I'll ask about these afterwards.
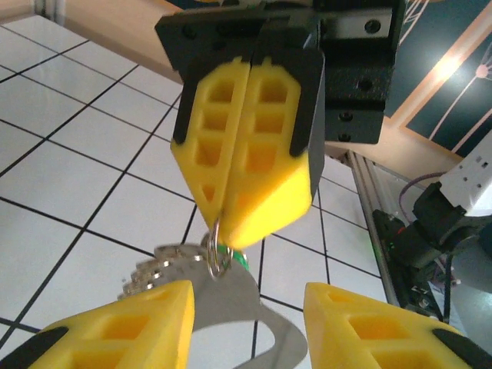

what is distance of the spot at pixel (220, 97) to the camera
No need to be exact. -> 117 mm.
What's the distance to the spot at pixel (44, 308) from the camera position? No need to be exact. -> 246 mm.
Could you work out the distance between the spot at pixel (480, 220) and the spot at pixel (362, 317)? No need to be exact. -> 444 mm.
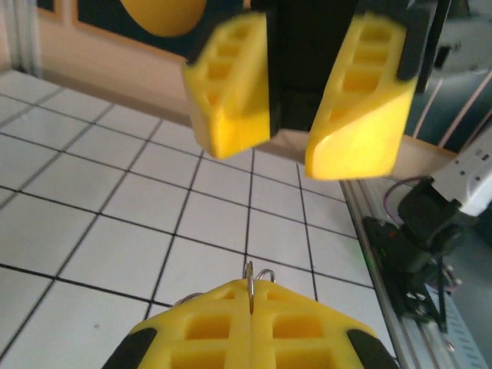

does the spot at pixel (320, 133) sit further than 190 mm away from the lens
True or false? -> False.
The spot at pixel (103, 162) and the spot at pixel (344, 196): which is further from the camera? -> The spot at pixel (344, 196).
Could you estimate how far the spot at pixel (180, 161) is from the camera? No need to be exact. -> 533 mm.
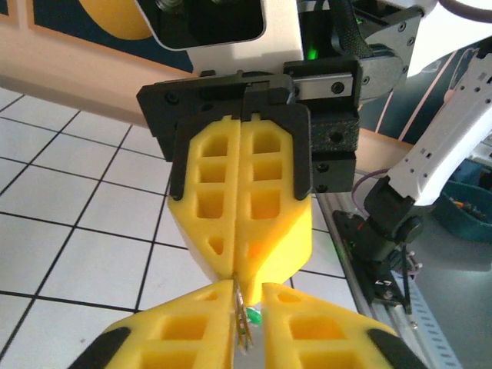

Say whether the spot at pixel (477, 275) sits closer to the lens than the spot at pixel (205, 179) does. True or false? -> False.
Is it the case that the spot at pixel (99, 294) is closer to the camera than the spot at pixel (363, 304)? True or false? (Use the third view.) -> True.
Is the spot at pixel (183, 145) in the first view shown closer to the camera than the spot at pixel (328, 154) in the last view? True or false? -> True.
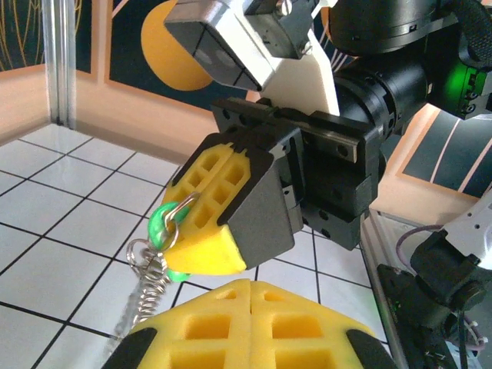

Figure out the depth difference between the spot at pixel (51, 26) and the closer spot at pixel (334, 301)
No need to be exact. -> 146 mm.
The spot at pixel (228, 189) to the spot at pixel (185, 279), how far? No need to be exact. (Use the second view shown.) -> 196 mm.
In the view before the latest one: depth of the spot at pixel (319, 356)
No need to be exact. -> 59 mm.
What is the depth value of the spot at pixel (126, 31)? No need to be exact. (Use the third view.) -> 594 mm.
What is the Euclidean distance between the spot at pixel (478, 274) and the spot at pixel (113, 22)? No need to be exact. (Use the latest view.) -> 758 mm.
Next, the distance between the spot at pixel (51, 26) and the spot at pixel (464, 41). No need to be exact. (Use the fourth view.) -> 716 mm.
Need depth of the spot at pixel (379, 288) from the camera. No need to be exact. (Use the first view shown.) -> 440 mm.
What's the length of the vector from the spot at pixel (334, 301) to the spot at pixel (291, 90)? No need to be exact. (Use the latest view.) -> 395 mm.
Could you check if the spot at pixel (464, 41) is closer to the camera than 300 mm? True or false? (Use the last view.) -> True.
